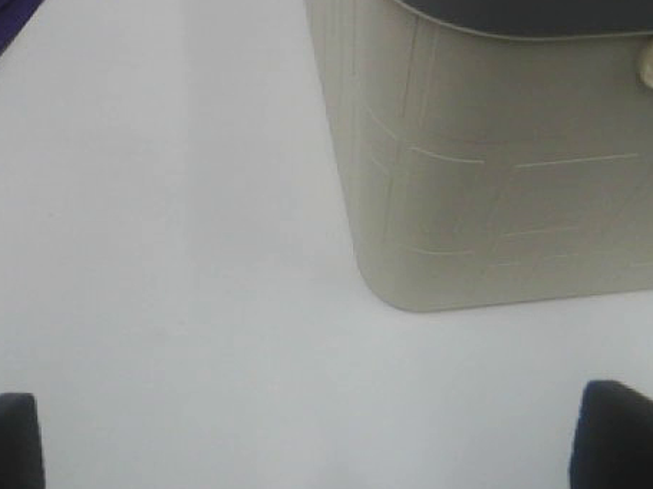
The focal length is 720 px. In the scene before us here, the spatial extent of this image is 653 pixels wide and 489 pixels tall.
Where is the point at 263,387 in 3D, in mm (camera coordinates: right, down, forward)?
(-32, 72, 356)

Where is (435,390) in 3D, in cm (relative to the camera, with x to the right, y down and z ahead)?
(5.5, 7.3, 36.1)

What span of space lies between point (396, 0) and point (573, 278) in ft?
0.676

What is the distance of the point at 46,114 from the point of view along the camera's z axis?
448mm

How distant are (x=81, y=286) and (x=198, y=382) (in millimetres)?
86

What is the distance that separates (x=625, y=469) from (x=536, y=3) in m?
0.137

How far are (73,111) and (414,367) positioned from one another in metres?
0.265

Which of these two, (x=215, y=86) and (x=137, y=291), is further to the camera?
(x=215, y=86)

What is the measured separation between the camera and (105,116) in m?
0.449

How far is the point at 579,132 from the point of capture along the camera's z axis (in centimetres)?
25.7

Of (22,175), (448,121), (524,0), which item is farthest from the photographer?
(22,175)

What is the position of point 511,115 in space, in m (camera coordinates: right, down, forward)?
(0.062, -0.043, 0.245)

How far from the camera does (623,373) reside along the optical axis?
37.2 cm

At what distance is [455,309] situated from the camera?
0.384m

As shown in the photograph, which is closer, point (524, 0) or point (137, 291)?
point (524, 0)

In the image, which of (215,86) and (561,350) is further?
(215,86)

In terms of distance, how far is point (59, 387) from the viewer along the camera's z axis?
35.1cm

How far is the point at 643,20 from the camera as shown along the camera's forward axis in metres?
0.208

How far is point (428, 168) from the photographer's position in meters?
0.274

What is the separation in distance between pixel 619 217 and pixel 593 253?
3.3 centimetres

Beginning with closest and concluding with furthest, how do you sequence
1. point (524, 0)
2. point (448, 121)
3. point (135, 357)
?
1. point (524, 0)
2. point (448, 121)
3. point (135, 357)

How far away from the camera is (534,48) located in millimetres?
216

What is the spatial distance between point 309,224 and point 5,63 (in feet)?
0.770
